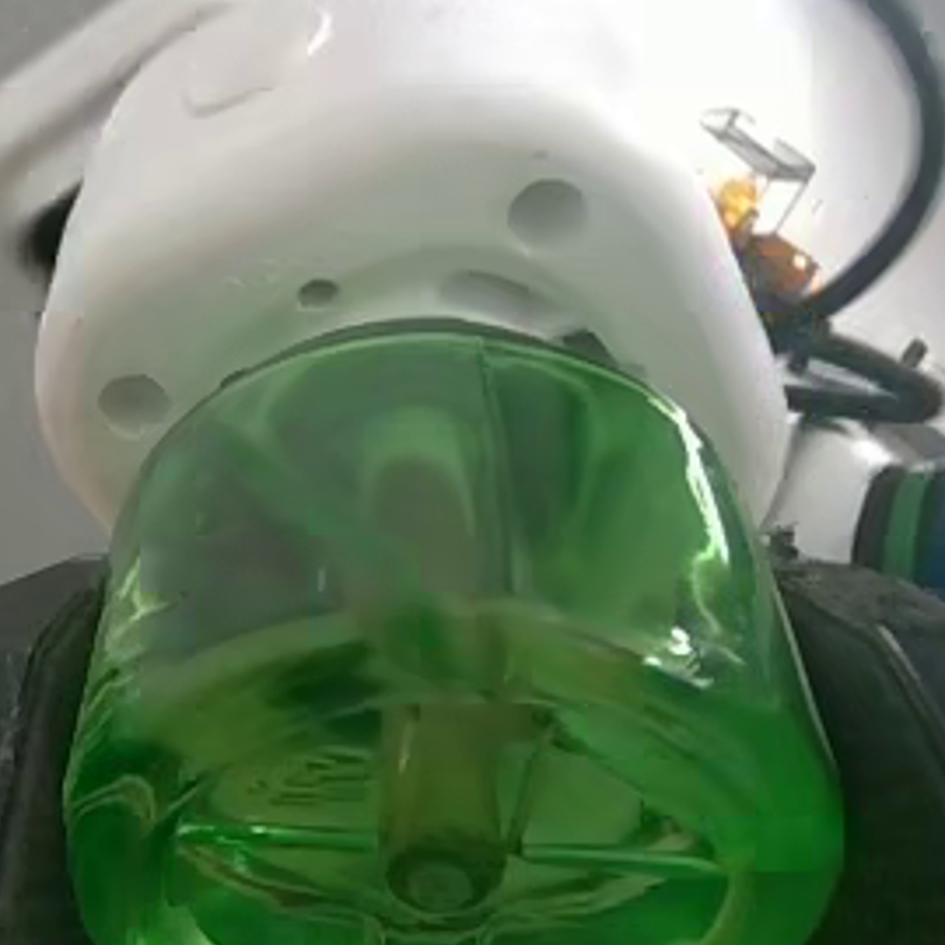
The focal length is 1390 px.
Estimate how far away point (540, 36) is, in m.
0.103
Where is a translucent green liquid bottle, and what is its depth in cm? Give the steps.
Location: (453, 792)
Endpoints: (85, 703), (810, 703)
Size in the image = 810 - 85 = 725 px
Physical size ~ 3.9 cm
Depth = focal length * physical size / size in the image = 1390 * 3.9 / 725 = 7.5 cm
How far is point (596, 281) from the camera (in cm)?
10.0
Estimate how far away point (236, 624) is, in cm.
7.2
